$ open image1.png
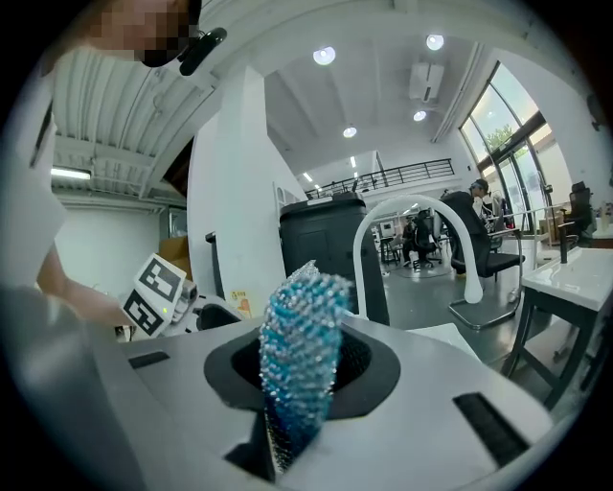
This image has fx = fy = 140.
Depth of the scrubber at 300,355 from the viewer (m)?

0.06

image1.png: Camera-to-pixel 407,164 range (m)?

4.58

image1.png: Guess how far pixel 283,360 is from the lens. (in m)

0.06

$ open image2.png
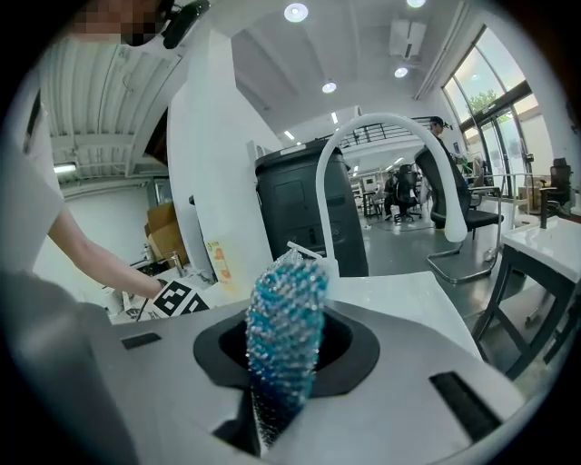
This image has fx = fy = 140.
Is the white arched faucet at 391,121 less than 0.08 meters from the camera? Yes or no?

No.

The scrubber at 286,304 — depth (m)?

0.07

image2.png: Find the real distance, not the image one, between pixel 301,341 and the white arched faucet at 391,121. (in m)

0.24

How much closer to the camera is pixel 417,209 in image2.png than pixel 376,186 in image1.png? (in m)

2.71

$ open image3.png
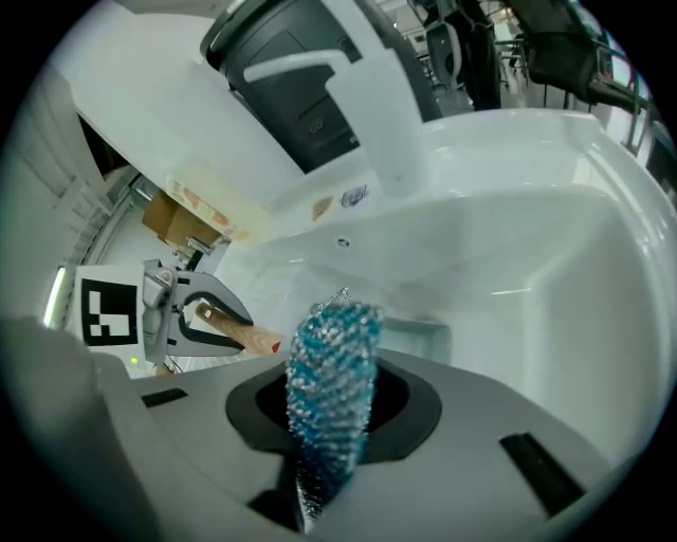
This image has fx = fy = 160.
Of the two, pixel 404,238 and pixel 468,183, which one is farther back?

pixel 404,238

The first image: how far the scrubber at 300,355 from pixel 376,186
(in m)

6.14

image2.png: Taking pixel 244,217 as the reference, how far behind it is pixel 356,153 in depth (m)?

3.78

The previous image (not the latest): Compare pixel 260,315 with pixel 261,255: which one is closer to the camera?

pixel 260,315

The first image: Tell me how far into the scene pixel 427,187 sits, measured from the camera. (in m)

4.21

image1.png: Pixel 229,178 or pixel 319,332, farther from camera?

pixel 229,178

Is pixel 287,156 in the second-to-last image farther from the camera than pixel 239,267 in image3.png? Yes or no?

Yes.

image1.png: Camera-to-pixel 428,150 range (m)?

4.01

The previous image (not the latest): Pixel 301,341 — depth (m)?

0.06

